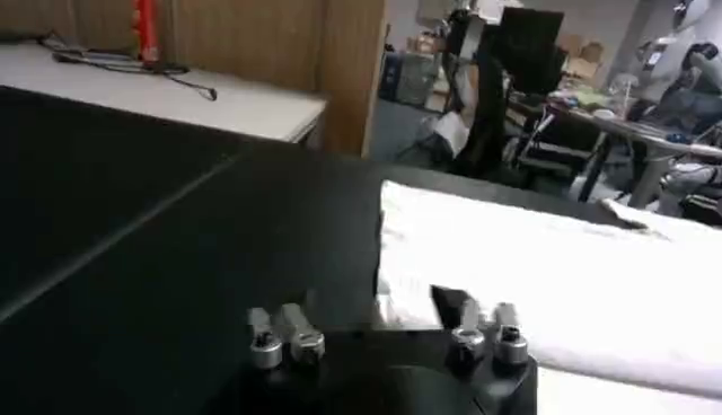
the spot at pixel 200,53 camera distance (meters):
1.30
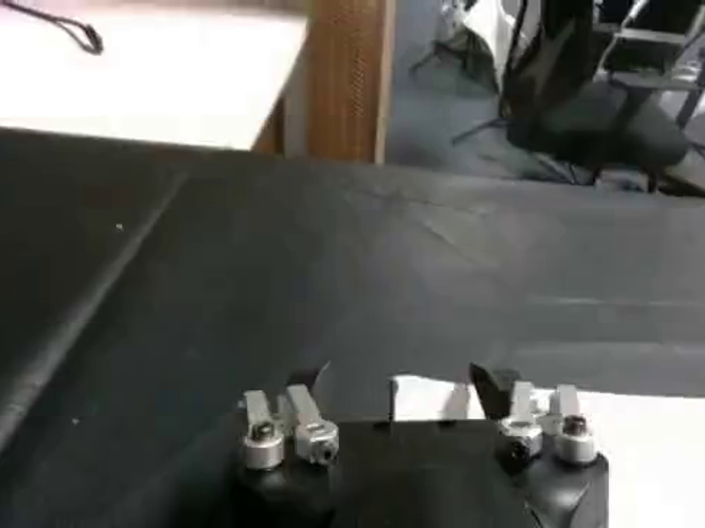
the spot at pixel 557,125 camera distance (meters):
1.32
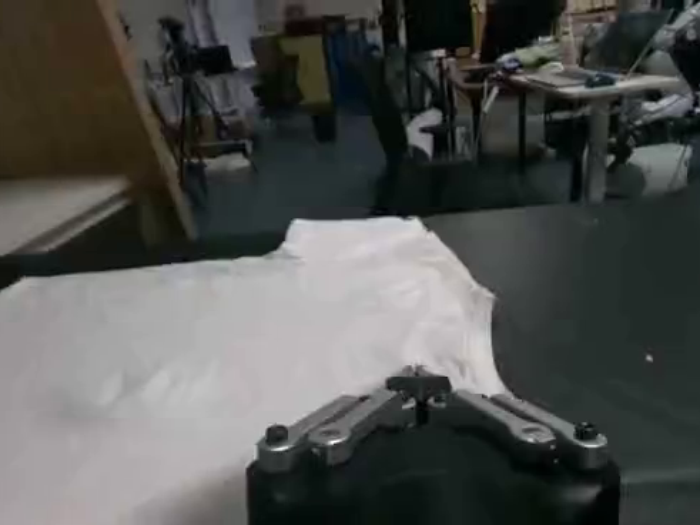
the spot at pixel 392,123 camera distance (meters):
1.67
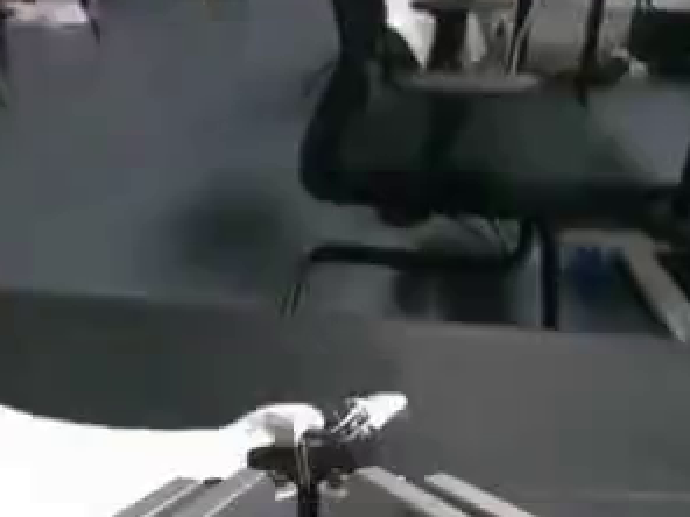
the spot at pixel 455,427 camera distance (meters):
0.30
